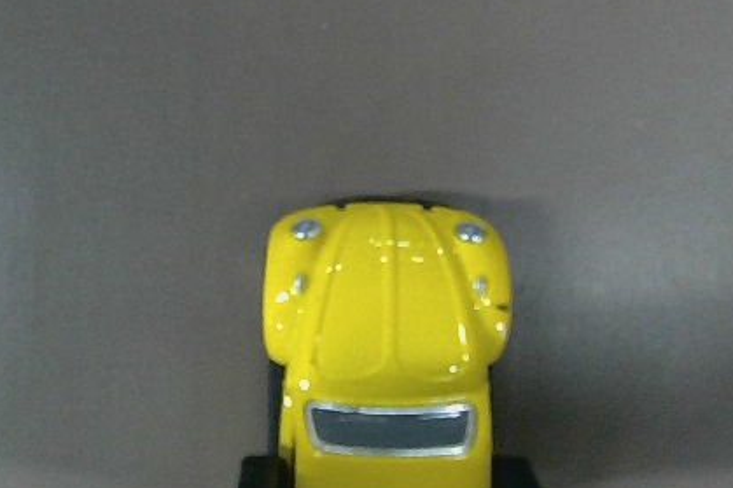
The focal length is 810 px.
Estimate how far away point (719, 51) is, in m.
0.172
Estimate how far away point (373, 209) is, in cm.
15.8
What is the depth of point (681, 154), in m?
0.174
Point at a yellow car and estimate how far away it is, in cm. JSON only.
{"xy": [385, 292], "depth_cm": 14.7}
